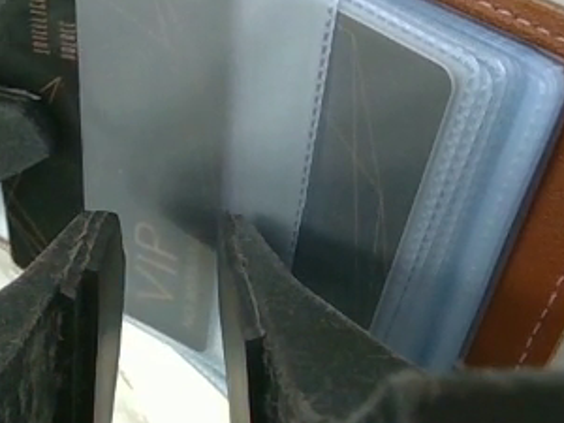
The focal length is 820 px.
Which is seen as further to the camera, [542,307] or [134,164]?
[134,164]

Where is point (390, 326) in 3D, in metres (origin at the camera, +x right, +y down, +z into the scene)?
(0.017, 0.019, 0.140)

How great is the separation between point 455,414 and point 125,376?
19.1 cm

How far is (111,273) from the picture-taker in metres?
0.135

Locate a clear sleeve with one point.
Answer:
[198, 51]

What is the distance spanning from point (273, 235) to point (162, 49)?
0.128 ft

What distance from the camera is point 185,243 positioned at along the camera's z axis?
6.37 inches

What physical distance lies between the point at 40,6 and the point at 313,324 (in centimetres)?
9.1

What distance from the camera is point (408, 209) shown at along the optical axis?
0.129 m

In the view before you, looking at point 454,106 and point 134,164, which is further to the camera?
point 134,164

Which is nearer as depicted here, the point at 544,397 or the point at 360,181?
the point at 544,397

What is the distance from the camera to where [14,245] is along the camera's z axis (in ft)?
0.611

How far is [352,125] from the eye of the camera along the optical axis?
13.0 cm

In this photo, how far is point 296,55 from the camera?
5.17 inches

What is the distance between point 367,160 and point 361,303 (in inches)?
1.03

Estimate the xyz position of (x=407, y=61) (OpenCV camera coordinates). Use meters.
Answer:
(0.018, -0.022, 0.120)

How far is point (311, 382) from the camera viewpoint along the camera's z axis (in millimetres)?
76

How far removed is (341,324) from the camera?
9.5 cm
